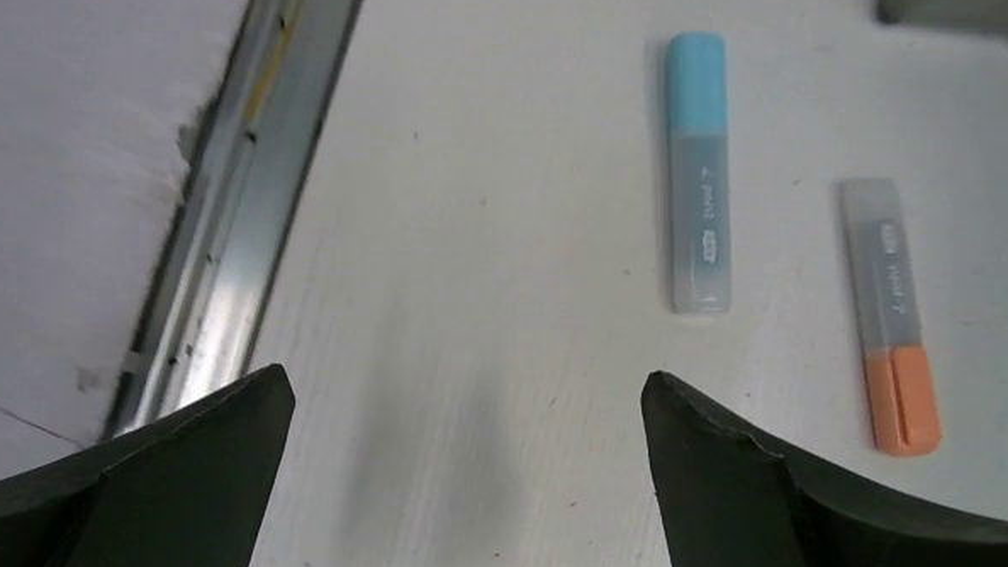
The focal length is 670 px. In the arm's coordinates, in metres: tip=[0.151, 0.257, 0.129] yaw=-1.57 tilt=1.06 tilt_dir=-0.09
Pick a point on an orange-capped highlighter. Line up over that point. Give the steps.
Orange-capped highlighter: pixel (896, 365)
Where the gripper would land: (428, 402)
Offset right in the picture ≈ 0.190 m
Offset up in the picture ≈ 0.018 m
Picture right, in the arm's axes = (cos(yaw), sin(yaw)) = (cos(-1.57), sin(-1.57)) = (0.001, -1.000)
Picture up, in the arm's axes = (-sin(yaw), cos(yaw)) = (1.000, 0.001)
Move = offset right · picture right + offset up · picture up = 0.190 · (0.001, -1.000) + 0.018 · (1.000, 0.001) = (0.018, -0.190) m
Target = tip + move = (0.151, 0.257) + (0.018, -0.190) = (0.169, 0.067) m
Length of the move = √(0.018² + (-0.190)²) = 0.191 m
Already lined up (within 0.02 m)? 0.191 ≥ 0.02, so no
